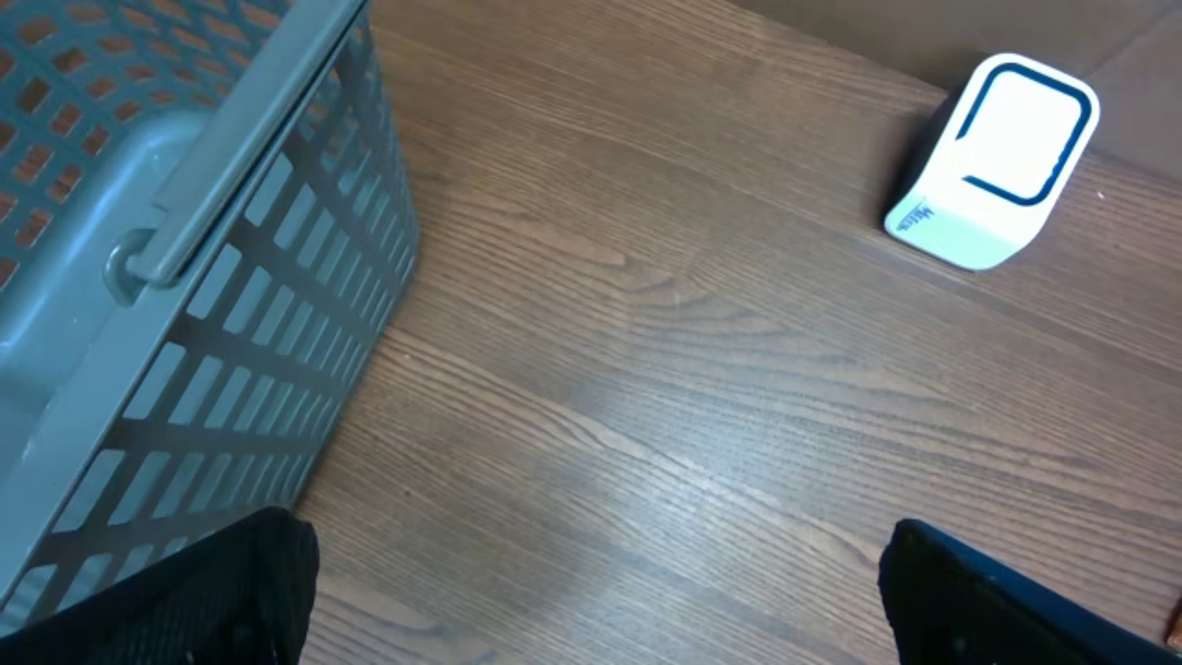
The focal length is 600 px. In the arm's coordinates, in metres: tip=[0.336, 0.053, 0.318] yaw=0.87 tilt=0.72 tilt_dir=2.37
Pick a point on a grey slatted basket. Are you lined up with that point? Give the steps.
Grey slatted basket: at (211, 229)
Spot straight below the gripper: (558, 506)
Error right in the picture ≈ -0.099 m
Error up in the picture ≈ 0.076 m
Picture right, in the arm's axes = (cos(yaw), sin(yaw)) = (cos(0.87), sin(0.87)) = (0.645, 0.764)
Picture up, in the arm's axes = (-sin(yaw), cos(yaw)) = (-0.764, 0.645)
Move = error right · picture right + error up · picture up = -0.099 · (0.645, 0.764) + 0.076 · (-0.764, 0.645) = (-0.122, -0.027) m
Target = tip + move = (0.336, 0.053) + (-0.122, -0.027) = (0.214, 0.026) m
Distance to move = √((-0.122)² + (-0.027)²) = 0.125 m
Lined up (within 0.02 m)? 0.125 ≥ 0.02, so no
